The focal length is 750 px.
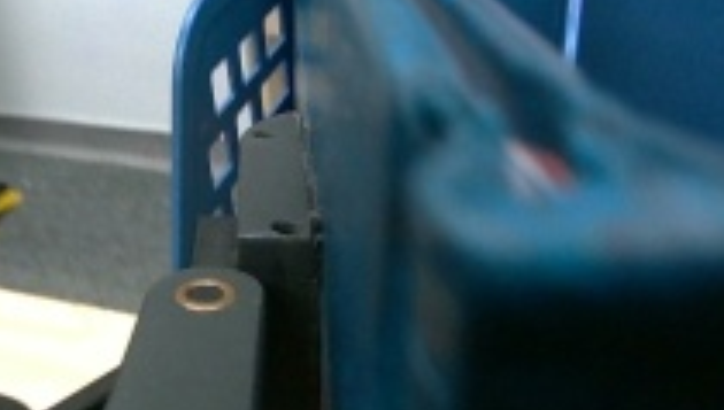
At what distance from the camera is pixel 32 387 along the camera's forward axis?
425mm

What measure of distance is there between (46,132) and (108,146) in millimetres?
172

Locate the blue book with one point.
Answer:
(511, 167)

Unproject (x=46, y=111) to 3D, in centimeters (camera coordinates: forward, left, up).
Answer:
(171.2, 75.9, 22.2)

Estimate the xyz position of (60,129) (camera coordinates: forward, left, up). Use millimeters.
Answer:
(1719, 725, 181)

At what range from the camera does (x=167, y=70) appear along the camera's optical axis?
5.140ft

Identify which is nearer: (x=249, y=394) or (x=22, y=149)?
(x=249, y=394)

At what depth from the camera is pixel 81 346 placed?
45.1 centimetres

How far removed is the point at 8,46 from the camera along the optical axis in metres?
1.616

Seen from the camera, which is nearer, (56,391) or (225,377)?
(225,377)

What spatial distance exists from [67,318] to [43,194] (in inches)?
49.53

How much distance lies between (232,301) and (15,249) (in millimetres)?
1544

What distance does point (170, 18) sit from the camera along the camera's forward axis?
4.869 ft

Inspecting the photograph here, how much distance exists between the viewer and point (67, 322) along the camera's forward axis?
467mm

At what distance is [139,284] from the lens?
137.5 cm

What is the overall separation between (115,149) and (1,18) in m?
0.393

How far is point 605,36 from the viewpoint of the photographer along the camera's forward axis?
0.223 meters
